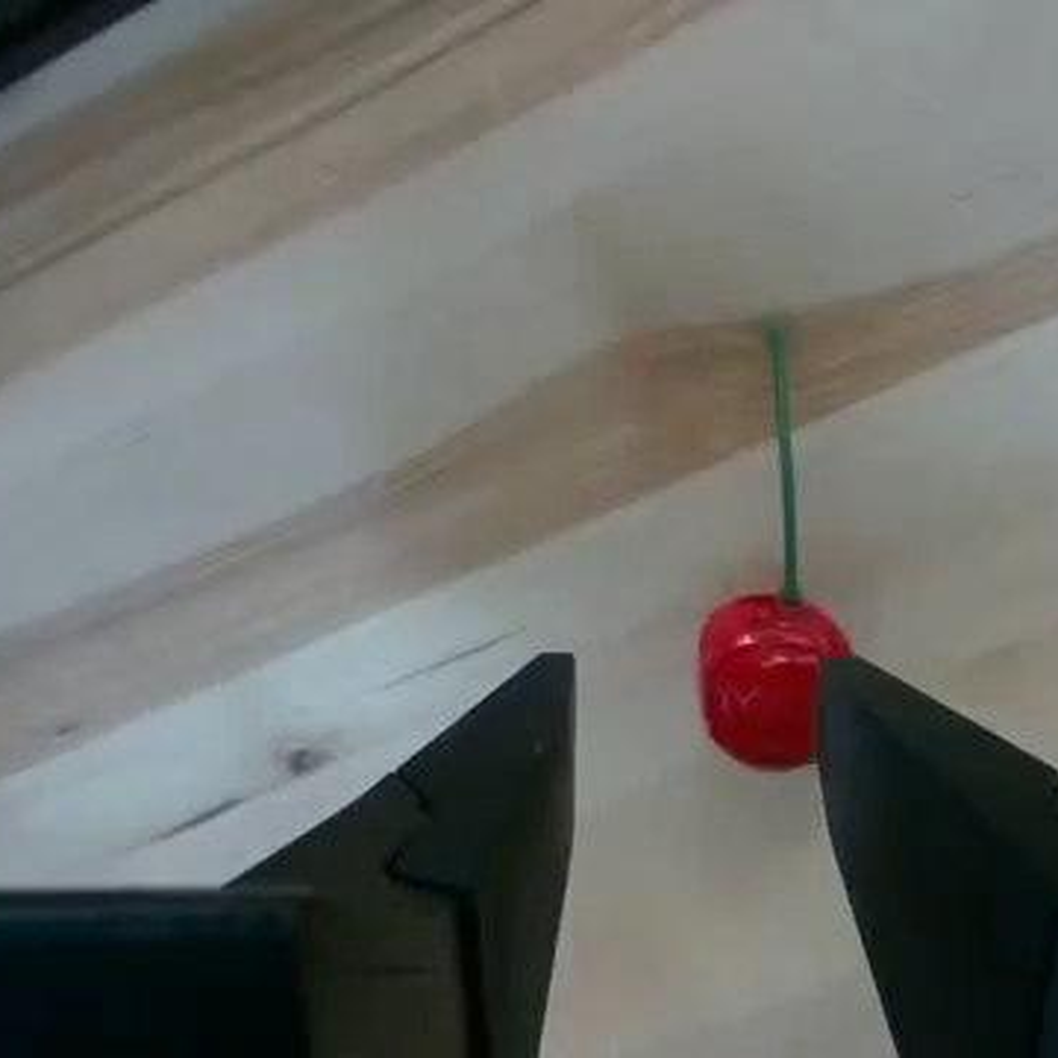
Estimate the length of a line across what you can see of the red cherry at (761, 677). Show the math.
Actual size: about 2.3 cm
Edges: (733, 757), (789, 602)
Apparent size = sqrt((789 - 733)^2 + (757 - 602)^2) = 165 px
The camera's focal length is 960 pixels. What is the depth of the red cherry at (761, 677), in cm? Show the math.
Distance from the camera = focal length * actual size / apparent size = 960 * 2.3 / 165 = 13.4 cm
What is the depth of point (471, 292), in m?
0.141
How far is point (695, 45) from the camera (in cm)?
13.4
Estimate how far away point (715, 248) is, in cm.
13.9
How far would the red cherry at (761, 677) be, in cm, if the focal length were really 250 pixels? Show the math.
Distance from the camera = focal length * actual size / apparent size = 250 * 2.3 / 165 = 3.5 cm
